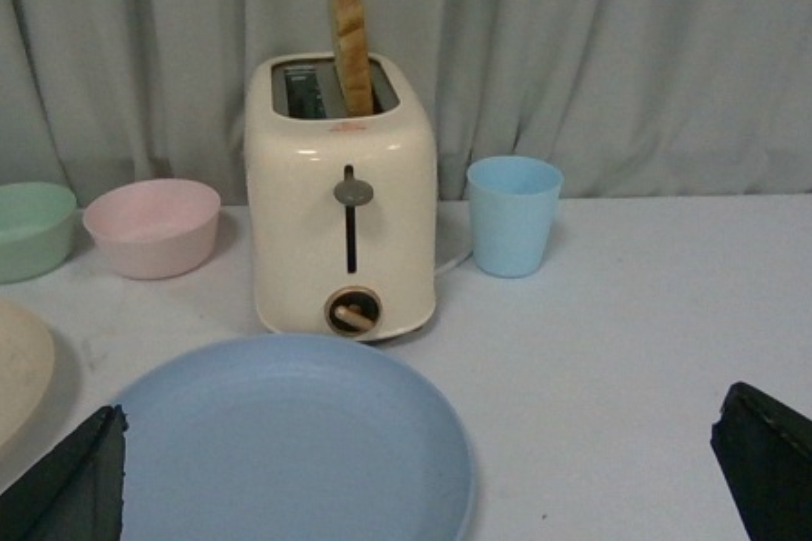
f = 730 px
[request] Which side of the blue cup, left or right, should a spoon go if it must sit between the blue cup and the toaster in the picture?
[reply] Left
[request] After turning this image a quarter turn clockwise, is the blue cup below or above the toaster?
[reply] Below
